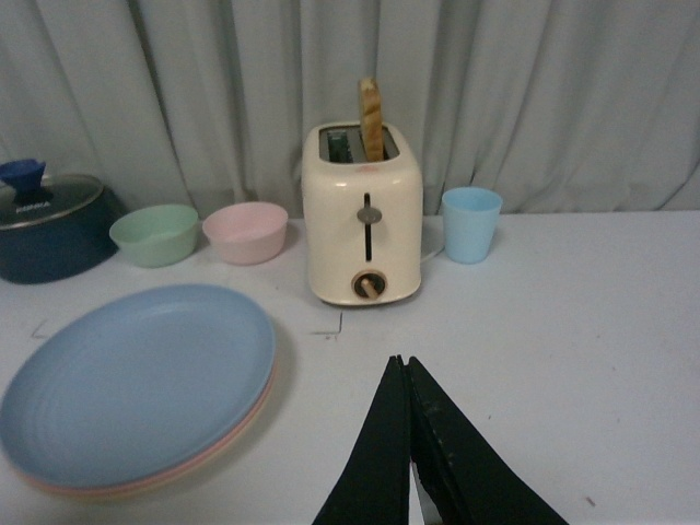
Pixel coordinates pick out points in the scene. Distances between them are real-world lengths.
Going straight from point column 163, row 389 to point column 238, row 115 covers 38.3 cm.
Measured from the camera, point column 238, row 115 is 60.4 cm away.
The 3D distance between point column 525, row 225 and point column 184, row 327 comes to 50.9 cm.
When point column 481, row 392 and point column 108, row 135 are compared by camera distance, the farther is point column 108, row 135.
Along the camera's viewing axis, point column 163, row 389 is 40.5 cm out.
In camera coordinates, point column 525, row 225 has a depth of 67.0 cm.
